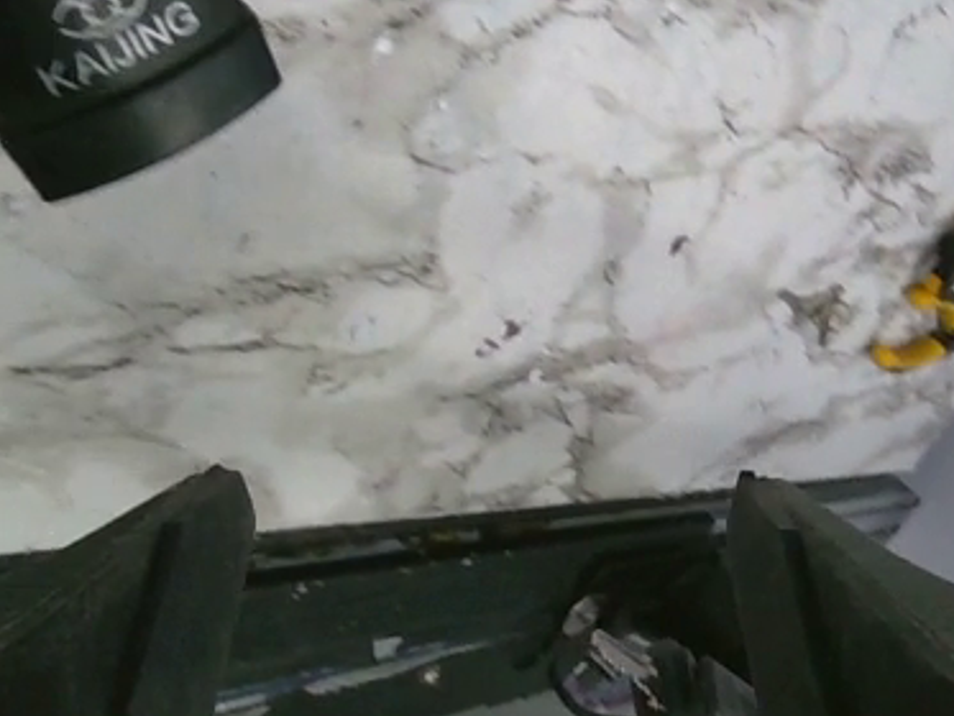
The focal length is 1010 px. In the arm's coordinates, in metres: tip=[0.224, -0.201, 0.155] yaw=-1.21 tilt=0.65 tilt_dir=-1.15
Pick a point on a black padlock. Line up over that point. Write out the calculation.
Black padlock: pixel (98, 24)
Spot straight below the gripper: (183, 143)
Gap right in the picture ≈ -0.008 m
Gap up in the picture ≈ 0.028 m
Picture right, in the arm's axes = (cos(yaw), sin(yaw)) = (cos(-1.21), sin(-1.21)) = (0.353, -0.936)
Picture up, in the arm's axes = (-sin(yaw), cos(yaw)) = (0.936, 0.353)
Move = gap right × picture right + gap up × picture up = -0.008 × (0.353, -0.936) + 0.028 × (0.936, 0.353) = (0.023, 0.017) m
New position = tip + move = (0.224, -0.201) + (0.023, 0.017) = (0.247, -0.184) m
Distance to move = √(0.023² + 0.017²) = 0.029 m
Lined up to begin with (within 0.02 m)? 0.029 ≥ 0.02, so no
